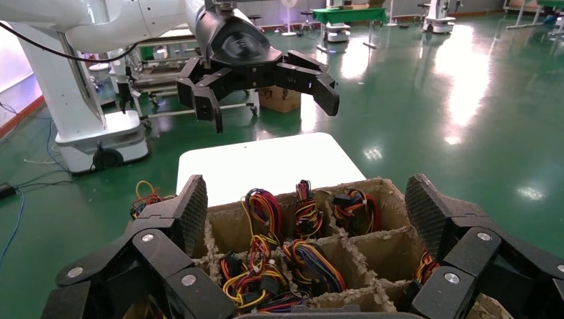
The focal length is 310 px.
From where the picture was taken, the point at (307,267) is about 15 inches away.
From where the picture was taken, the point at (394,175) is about 90 inches away.
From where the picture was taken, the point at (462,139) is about 107 inches away.
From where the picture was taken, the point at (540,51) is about 199 inches away.
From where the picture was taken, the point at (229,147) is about 46 inches away.
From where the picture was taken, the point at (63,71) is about 78 inches away.
